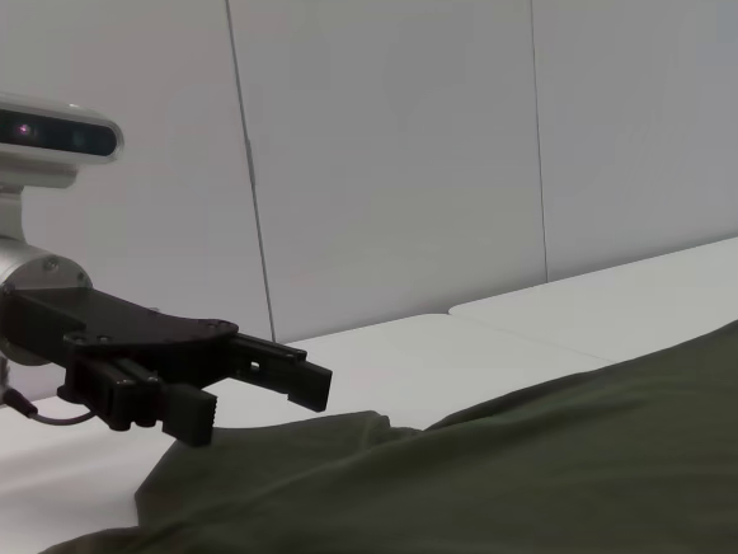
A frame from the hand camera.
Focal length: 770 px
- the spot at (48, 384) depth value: 29.9 in.
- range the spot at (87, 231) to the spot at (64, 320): 14.6 in.
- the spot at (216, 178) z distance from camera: 31.6 in.
